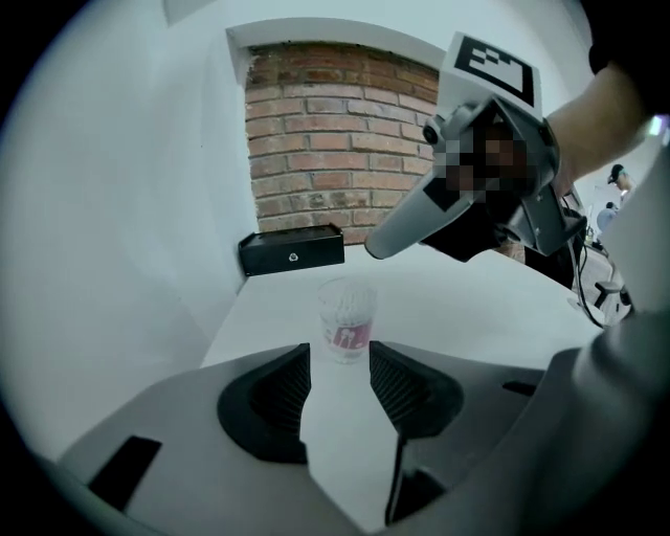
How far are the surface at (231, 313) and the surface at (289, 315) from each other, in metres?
Around 0.103m.
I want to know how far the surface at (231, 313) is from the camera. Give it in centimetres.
Around 23.0cm.
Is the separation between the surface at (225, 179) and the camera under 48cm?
Yes.
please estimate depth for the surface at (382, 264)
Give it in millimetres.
Around 375mm.
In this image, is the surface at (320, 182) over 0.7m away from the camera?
No.
